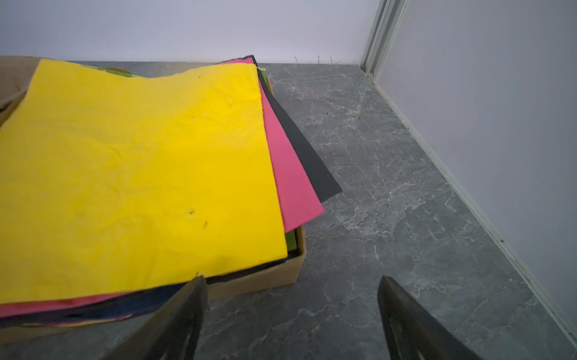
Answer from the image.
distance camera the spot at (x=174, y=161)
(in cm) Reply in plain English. Measured from the camera, the spot at (x=174, y=161) is 15 cm away.
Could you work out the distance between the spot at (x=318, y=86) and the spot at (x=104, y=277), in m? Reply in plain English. The spot at (x=104, y=277) lies at a distance from the spot at (x=318, y=86) of about 0.33 m.
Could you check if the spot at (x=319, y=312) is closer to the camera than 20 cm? yep
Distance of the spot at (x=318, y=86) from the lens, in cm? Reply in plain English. The z-distance from the camera to the spot at (x=318, y=86) is 34 cm.
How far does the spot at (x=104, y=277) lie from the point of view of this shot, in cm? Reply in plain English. Along the camera's viewing axis, the spot at (x=104, y=277) is 10 cm out.
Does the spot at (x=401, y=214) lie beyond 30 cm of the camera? nope
